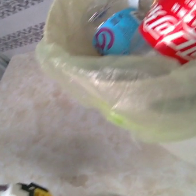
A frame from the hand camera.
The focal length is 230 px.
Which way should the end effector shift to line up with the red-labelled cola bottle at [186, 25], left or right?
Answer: Right
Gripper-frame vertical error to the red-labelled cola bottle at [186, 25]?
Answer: 44 mm up
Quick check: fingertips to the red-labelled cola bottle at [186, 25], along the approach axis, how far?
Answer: 98 mm
